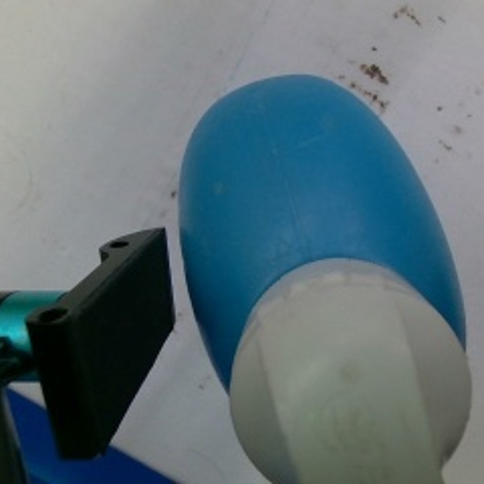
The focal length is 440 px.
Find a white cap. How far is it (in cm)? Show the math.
Location: (351, 380)
Endpoints: (232, 372), (468, 372)
Apparent size = 468 - 232 = 236 px
Actual size: about 2.6 cm
Distance = focal length * actual size / apparent size = 440 * 2.6 / 236 = 4.8 cm
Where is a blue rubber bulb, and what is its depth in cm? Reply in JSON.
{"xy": [303, 194], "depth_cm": 7.2}
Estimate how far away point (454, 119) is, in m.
0.23
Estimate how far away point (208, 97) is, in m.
0.23
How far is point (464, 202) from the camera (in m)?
0.24
